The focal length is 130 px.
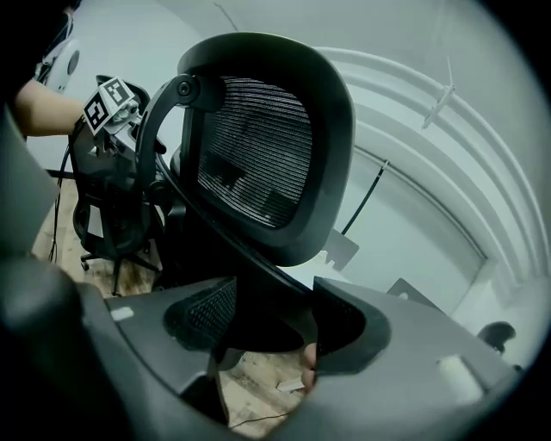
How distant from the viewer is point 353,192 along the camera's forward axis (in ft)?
3.44

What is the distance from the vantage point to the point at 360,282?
976 mm

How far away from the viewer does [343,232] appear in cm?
108.7

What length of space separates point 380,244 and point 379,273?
26.2 centimetres

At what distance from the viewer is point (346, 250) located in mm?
809

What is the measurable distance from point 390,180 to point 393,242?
21.20 inches

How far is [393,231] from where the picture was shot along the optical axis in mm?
890

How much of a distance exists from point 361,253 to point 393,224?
38.5 centimetres

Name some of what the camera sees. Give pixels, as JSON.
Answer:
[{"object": "backrest", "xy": [259, 146]}]

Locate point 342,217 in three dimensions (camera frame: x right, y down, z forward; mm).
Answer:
(595, -6, 1095)

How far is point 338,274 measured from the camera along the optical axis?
845 mm

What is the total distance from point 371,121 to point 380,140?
0.18 meters

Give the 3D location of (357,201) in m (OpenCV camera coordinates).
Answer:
(0.721, -0.143, 1.035)

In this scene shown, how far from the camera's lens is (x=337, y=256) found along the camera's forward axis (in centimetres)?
83.3

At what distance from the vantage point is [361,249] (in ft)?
3.28
